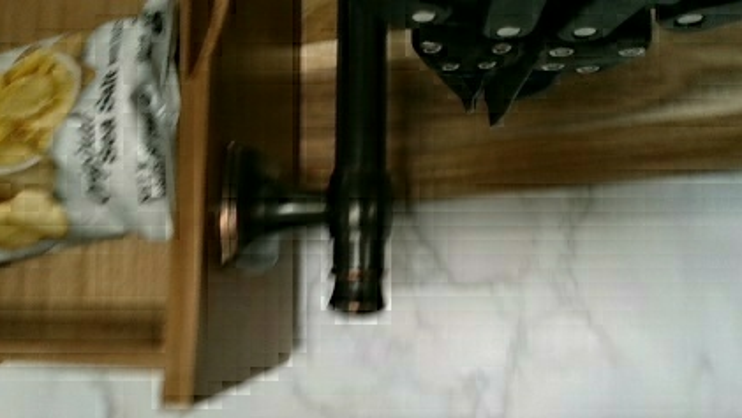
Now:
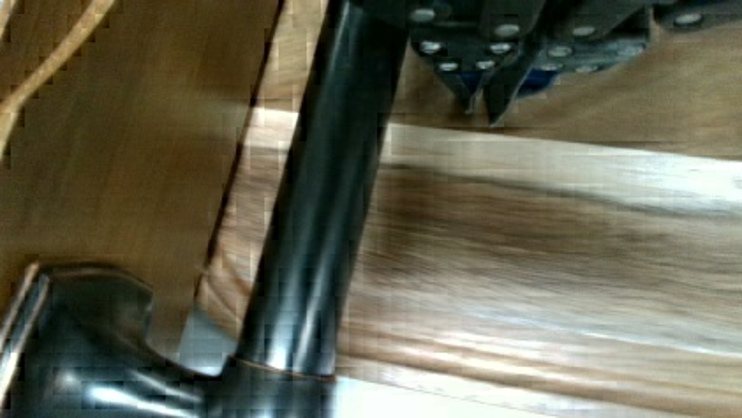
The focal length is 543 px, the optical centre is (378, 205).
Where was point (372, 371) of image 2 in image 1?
hidden
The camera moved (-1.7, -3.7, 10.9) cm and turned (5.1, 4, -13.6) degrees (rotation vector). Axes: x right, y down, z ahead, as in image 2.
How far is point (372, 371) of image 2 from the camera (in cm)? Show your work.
Same point in image 1: hidden, so can't triangulate
Depth ~ 18.2 cm
